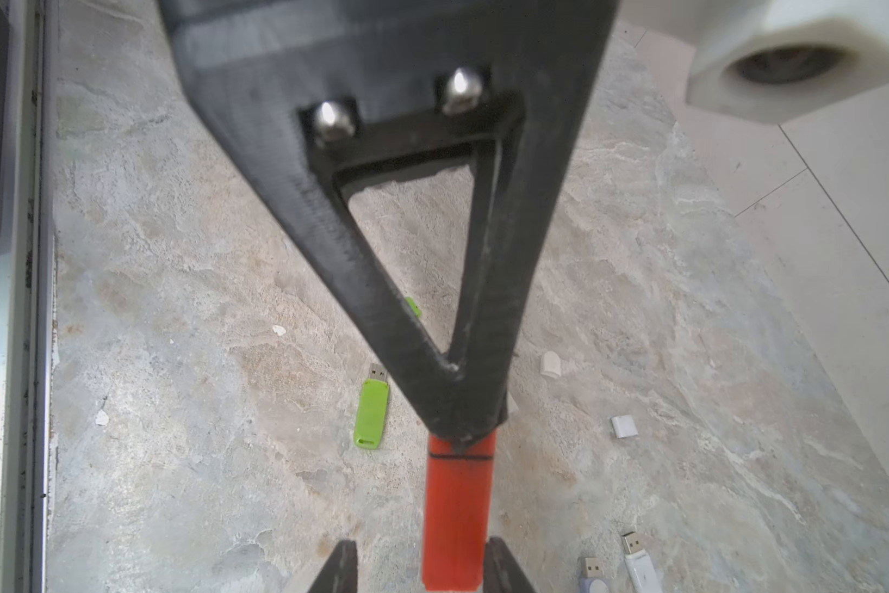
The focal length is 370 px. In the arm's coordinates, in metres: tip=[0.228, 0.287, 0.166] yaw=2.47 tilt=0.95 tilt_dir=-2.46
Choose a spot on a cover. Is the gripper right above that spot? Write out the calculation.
Cover: at (457, 520)
Where the gripper would land: (419, 554)
Offset right in the image ≈ 0.008 m
Offset up in the image ≈ 0.008 m
Image right, in the arm's axes = (cos(yaw), sin(yaw)) = (cos(2.47), sin(2.47)) = (-0.783, 0.622)
Image up, in the arm's axes = (-sin(yaw), cos(yaw)) = (-0.622, -0.783)
Move = offset right * image right + offset up * image up = 0.008 * (-0.783, 0.622) + 0.008 * (-0.622, -0.783) = (-0.011, -0.001) m
New position = tip + move = (0.228, 0.287) + (-0.011, -0.001) = (0.217, 0.286) m
Length of the move = sqrt((-0.011)^2 + (-0.001)^2) = 0.011 m
Lined up (within 0.02 m)? 0.011 < 0.02, so yes
